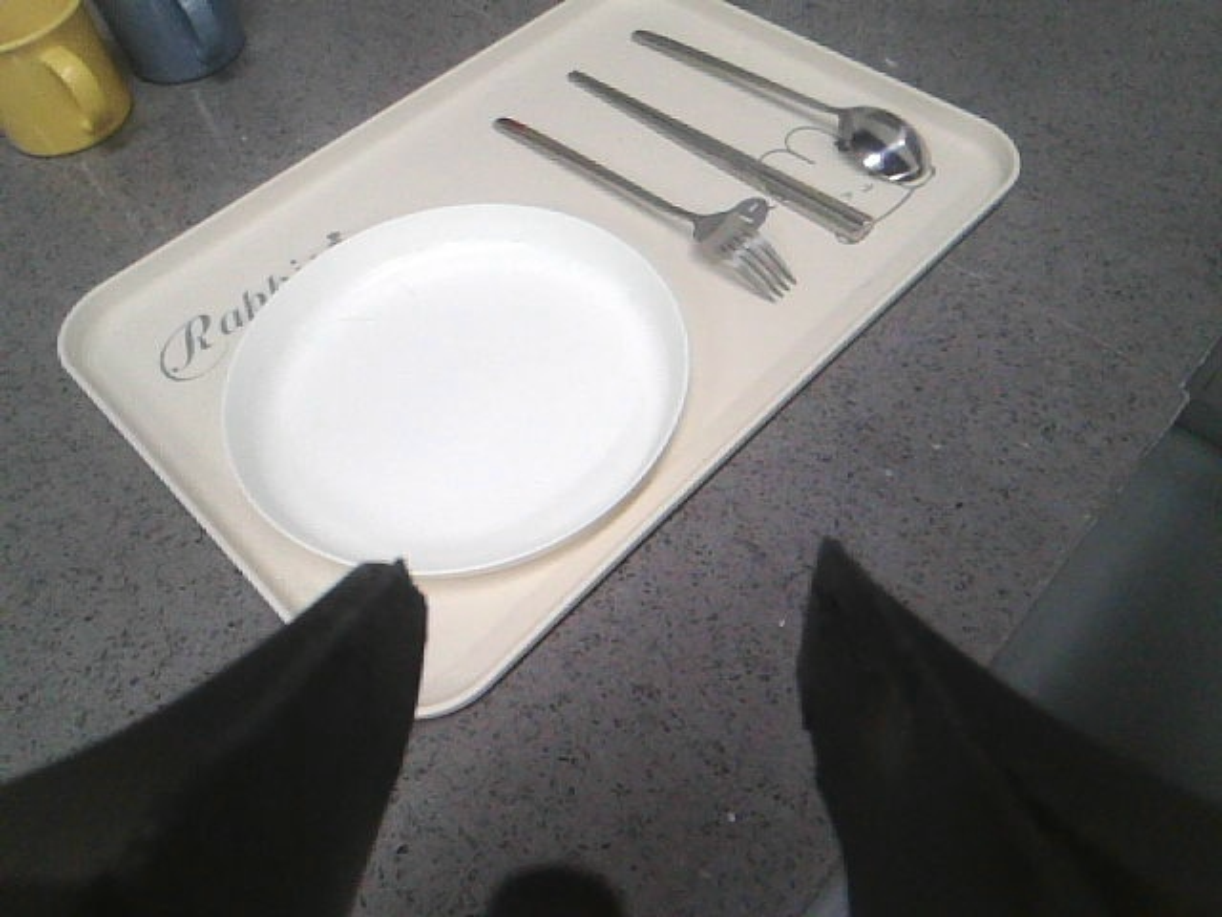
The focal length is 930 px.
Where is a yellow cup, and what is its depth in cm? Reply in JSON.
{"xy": [65, 96], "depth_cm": 47.2}
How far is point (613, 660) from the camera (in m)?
0.318
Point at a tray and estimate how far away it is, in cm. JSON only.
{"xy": [146, 342], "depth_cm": 41.5}
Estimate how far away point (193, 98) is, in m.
0.524
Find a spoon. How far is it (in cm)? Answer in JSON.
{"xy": [884, 144], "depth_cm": 44.6}
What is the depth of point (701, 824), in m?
0.287
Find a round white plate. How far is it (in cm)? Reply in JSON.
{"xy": [461, 386], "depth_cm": 38.5}
